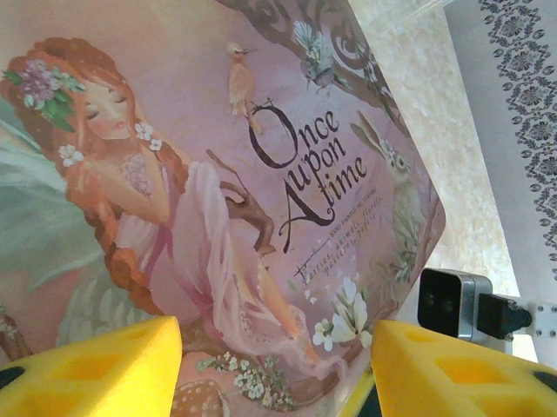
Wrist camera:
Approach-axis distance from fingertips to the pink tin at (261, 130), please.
7.0 cm more.
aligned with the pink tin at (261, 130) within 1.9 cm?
no
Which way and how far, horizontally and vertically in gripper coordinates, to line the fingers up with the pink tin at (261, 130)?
It's 0.6 cm left and 4.0 cm up.
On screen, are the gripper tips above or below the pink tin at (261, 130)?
In the camera image, the gripper tips are below the pink tin at (261, 130).
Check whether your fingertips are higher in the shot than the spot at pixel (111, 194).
No.
